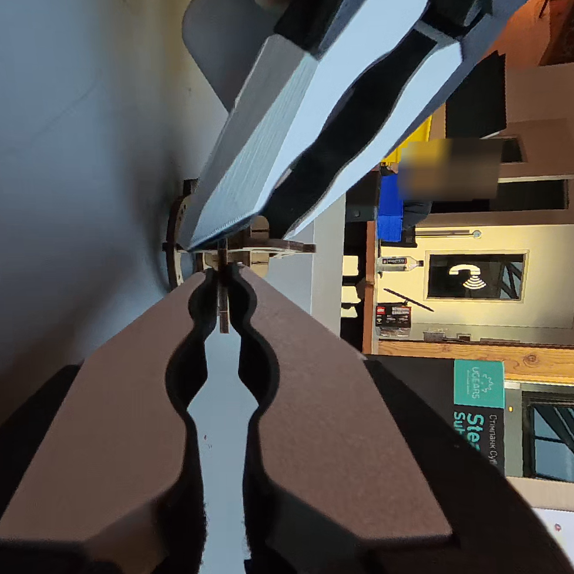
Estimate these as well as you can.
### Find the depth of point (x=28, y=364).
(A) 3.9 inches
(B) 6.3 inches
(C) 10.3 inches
A

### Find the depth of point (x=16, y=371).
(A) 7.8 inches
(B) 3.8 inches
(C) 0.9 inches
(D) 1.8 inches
B

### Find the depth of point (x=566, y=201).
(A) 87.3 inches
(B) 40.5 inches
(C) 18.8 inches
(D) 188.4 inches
D

